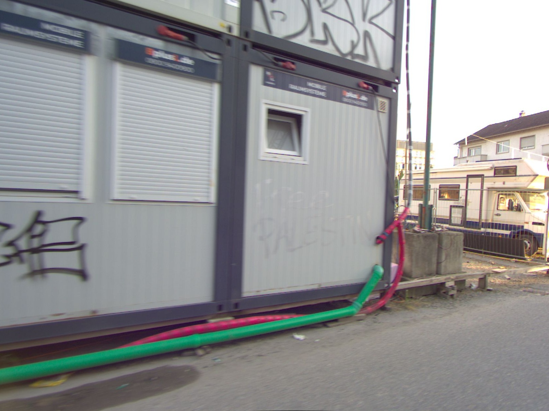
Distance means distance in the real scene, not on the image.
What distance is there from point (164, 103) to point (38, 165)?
1.14 metres

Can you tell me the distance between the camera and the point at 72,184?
2.98m

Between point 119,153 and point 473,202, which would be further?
point 473,202

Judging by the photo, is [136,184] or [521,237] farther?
[521,237]

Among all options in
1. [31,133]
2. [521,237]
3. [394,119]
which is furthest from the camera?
[521,237]

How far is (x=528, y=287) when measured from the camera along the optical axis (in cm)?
622

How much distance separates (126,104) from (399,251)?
386cm

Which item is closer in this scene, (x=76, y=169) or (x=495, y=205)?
(x=76, y=169)

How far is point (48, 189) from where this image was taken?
2899mm

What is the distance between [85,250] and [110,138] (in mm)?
967

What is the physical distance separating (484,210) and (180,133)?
1137cm

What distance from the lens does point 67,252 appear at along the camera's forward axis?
2.98 m

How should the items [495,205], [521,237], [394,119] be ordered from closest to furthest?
[394,119] < [521,237] < [495,205]

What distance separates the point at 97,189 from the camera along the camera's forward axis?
10.1 feet

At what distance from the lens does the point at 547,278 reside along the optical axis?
22.6 ft

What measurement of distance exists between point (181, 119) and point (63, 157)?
3.40 feet

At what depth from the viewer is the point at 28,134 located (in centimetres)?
282

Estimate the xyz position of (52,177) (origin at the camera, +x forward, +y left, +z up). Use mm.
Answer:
(2898, 1817, 220)

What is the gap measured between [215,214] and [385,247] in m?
2.54

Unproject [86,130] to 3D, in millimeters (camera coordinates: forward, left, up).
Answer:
(3006, 1604, 617)

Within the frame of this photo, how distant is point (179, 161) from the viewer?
132 inches

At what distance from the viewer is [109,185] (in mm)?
3102

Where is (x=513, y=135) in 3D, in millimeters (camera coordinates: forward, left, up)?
(37465, -27617, 7812)
